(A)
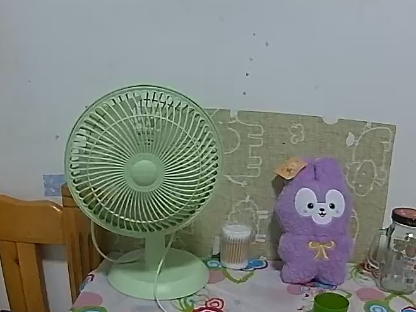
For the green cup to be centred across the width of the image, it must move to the left.
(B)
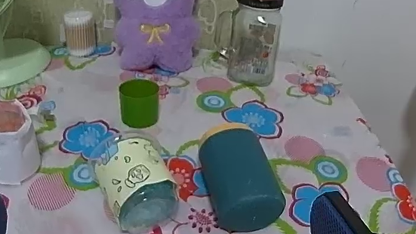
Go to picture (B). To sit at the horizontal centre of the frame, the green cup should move right.
